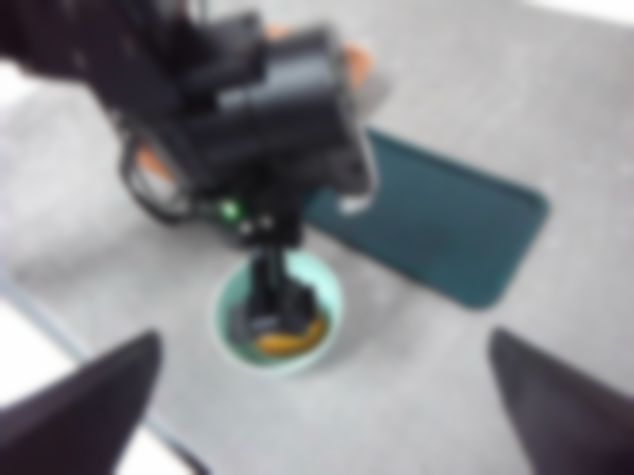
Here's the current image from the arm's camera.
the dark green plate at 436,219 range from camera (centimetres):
49
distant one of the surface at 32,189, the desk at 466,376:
surface at 32,189
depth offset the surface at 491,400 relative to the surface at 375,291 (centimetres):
-7
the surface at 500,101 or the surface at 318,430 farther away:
surface at 500,101
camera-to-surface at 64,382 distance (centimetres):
9
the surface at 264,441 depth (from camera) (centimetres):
39
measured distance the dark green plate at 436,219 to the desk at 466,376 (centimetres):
17
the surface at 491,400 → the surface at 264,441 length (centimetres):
20
